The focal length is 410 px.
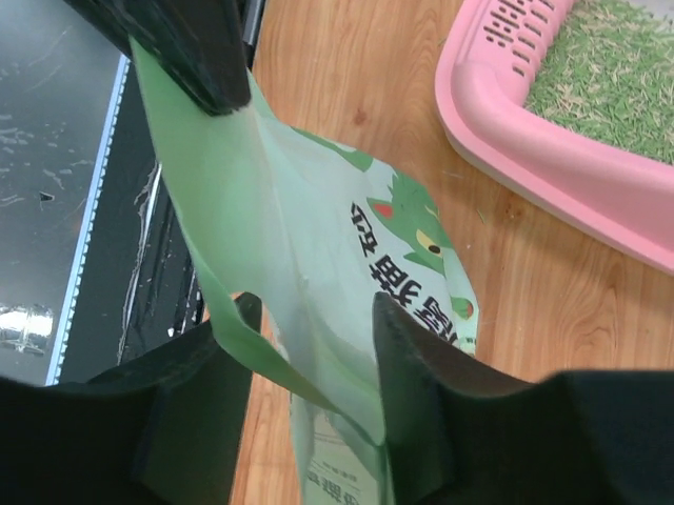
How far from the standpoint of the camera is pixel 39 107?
0.41 metres

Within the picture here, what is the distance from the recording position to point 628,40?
1.290 ft

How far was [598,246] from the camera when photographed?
383 millimetres

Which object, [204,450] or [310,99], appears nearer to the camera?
[204,450]

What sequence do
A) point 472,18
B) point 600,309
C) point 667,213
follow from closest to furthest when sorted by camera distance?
point 667,213 < point 472,18 < point 600,309

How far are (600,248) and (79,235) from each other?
0.50m

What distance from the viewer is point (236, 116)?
92mm

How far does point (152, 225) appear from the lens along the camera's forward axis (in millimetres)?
393

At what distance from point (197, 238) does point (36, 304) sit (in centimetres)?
40.2

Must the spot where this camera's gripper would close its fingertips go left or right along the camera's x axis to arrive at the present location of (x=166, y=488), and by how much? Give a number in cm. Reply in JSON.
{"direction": "left", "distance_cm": 2.1}

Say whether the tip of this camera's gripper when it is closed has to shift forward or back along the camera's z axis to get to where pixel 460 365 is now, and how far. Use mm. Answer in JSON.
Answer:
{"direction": "back", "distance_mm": 66}

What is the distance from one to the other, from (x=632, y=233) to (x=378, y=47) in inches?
11.02

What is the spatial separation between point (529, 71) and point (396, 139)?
127 millimetres

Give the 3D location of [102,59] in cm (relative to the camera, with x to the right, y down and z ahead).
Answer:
(-23.4, -19.3, 41.1)

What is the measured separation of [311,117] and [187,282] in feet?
0.66

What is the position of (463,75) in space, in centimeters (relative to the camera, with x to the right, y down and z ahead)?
(9.7, -13.1, 30.5)

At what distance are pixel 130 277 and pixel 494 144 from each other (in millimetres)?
342

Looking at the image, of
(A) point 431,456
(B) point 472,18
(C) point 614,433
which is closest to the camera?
(C) point 614,433

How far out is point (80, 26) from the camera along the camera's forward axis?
0.41m

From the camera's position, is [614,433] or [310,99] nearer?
[614,433]

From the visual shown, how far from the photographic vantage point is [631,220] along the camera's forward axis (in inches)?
11.46

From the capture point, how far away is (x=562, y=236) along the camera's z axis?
38.5cm

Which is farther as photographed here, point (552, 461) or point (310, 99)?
point (310, 99)

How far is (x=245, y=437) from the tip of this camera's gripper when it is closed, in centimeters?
28.2

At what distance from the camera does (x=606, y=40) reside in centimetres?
39.4

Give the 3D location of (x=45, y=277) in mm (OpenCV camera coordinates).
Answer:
(-278, 26, 390)

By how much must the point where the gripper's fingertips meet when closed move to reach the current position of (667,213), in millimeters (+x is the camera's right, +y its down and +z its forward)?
(228, -44, 120)
